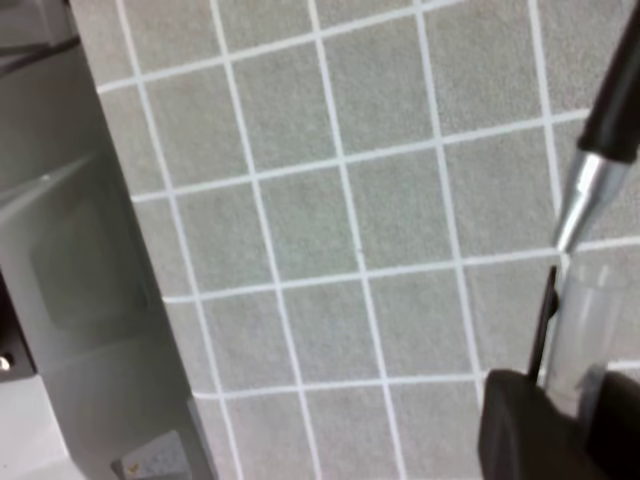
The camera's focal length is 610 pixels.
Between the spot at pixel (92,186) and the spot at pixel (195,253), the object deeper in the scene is the spot at pixel (92,186).
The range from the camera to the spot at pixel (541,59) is 9 inches.
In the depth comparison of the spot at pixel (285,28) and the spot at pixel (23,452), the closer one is the spot at pixel (285,28).
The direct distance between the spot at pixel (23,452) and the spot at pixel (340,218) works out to 14 inches.
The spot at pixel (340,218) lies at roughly 10 inches from the camera.
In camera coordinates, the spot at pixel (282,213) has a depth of 10 inches.
